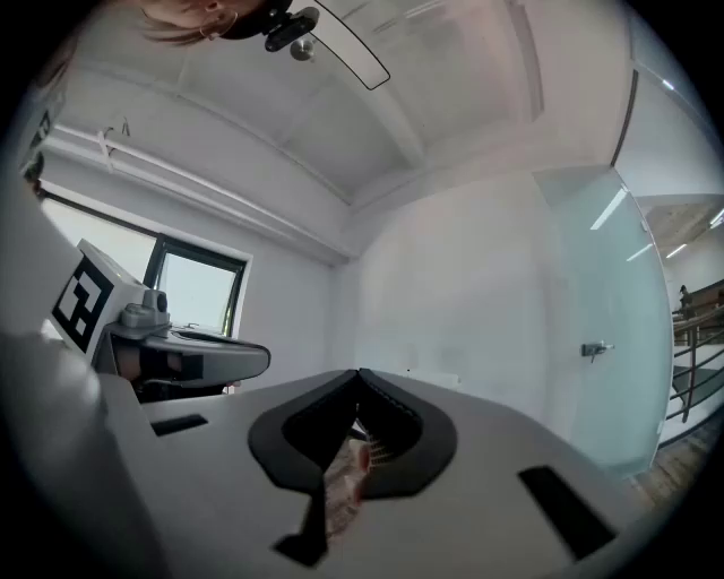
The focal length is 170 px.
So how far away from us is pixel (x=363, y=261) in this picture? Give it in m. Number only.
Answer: 1.975
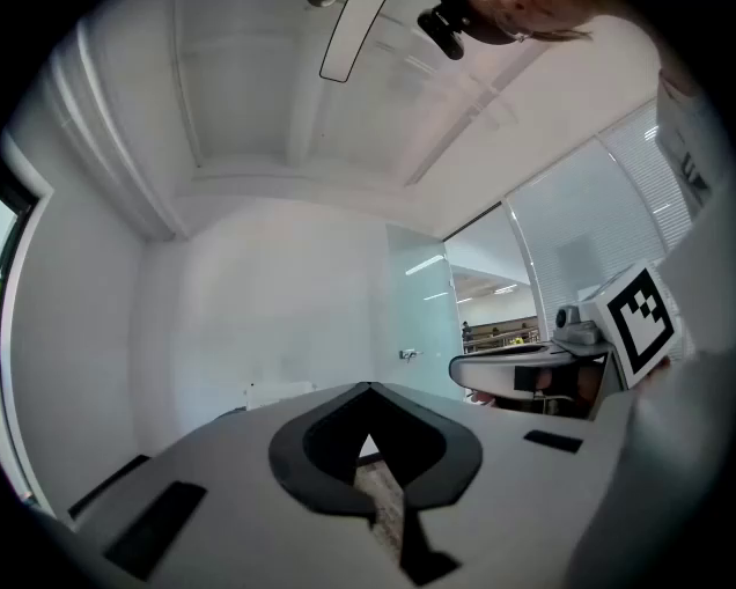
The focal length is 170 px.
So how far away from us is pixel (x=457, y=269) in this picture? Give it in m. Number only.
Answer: 2.476
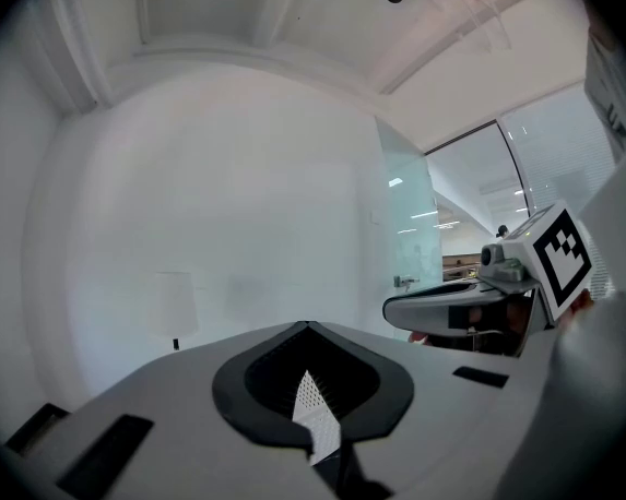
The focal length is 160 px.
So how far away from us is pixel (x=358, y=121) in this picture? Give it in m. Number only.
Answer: 1.157
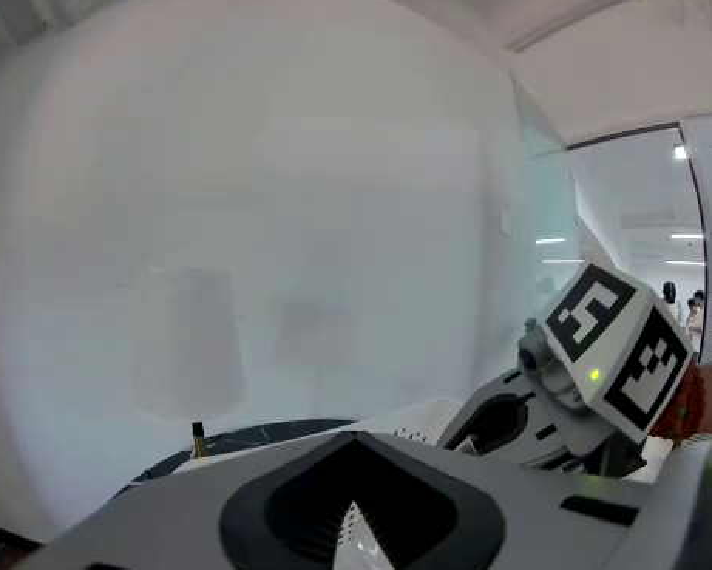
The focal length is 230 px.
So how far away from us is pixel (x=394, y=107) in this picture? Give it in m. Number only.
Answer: 0.717
